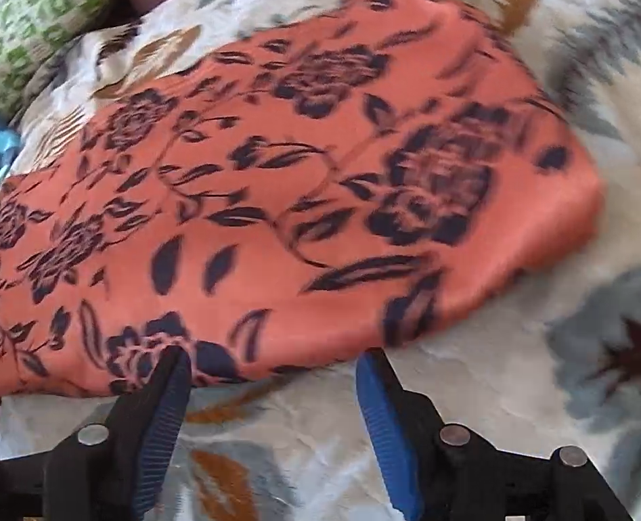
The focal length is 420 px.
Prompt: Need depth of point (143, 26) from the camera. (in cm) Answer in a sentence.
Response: Point (143, 26) appears at a camera distance of 50.6 cm.

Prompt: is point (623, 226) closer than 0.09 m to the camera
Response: No

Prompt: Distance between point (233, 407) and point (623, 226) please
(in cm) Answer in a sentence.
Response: The direct distance between point (233, 407) and point (623, 226) works out to 19.6 cm.

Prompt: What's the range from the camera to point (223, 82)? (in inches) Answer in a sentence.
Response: Looking through the camera, point (223, 82) is about 10.5 in away.

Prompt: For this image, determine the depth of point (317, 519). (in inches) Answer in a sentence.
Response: Measured from the camera, point (317, 519) is 6.1 in away.

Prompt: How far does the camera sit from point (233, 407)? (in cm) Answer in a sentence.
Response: The camera sees point (233, 407) at a depth of 19.3 cm.

